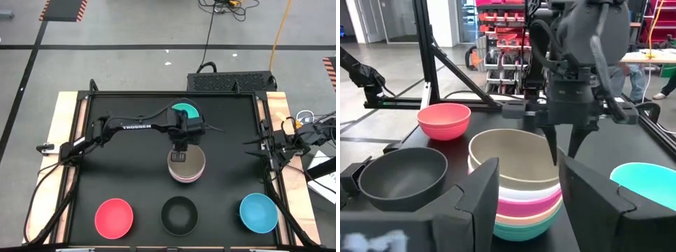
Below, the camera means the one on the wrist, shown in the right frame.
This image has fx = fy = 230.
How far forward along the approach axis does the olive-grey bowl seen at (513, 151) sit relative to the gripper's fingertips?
0.27 meters

